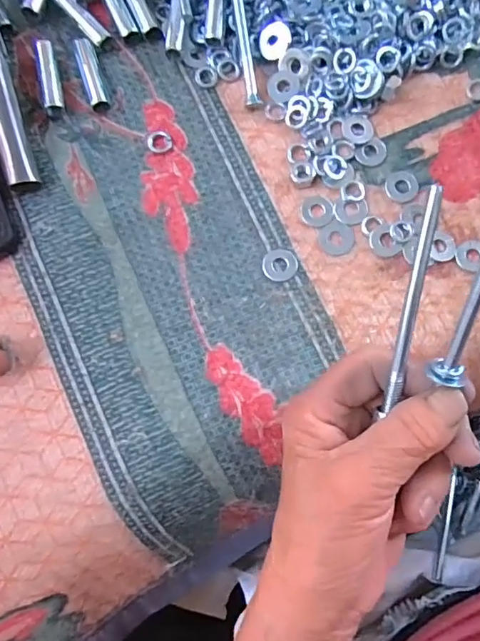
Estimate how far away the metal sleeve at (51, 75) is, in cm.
28.3
